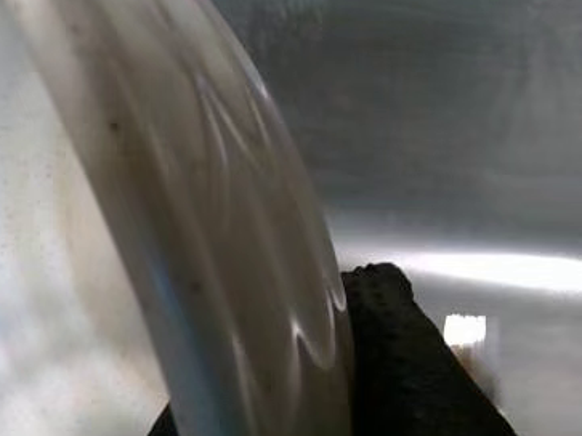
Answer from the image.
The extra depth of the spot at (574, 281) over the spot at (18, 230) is 16.4cm.
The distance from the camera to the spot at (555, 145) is 28.6cm.
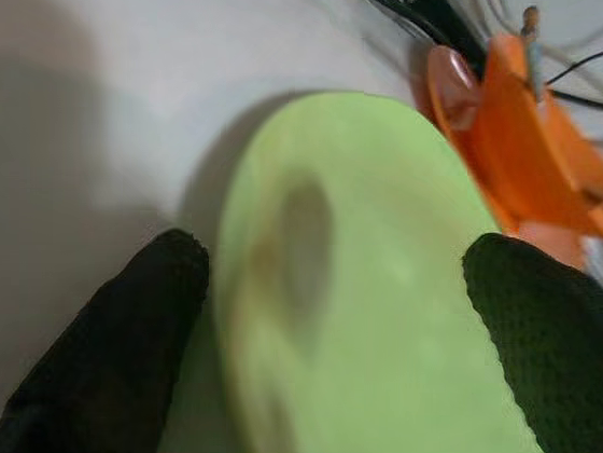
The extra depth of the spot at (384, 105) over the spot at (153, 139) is 8.6cm.
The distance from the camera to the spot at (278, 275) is 12.7cm.
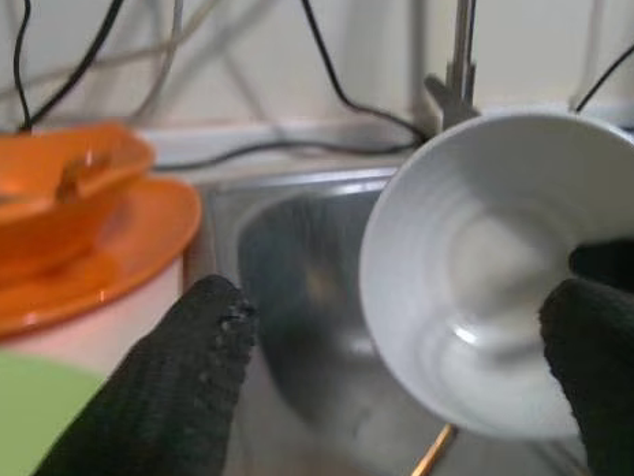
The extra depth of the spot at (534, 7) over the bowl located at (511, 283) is 31.0cm.
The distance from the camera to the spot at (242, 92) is 53.5cm.
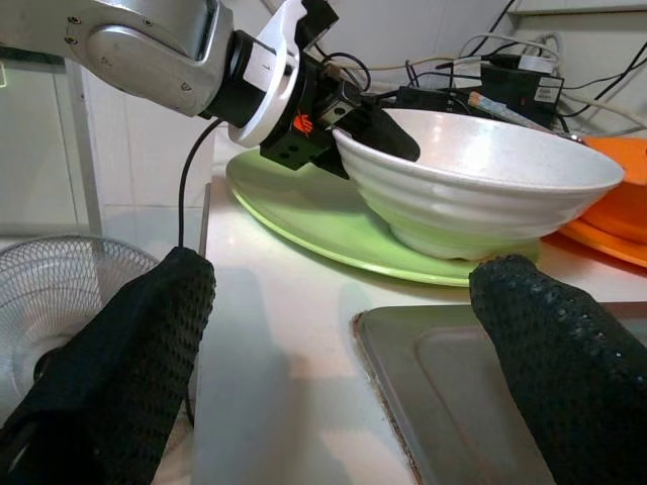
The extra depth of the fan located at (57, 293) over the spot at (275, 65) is 52.5cm.
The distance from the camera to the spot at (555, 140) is 25.7cm.
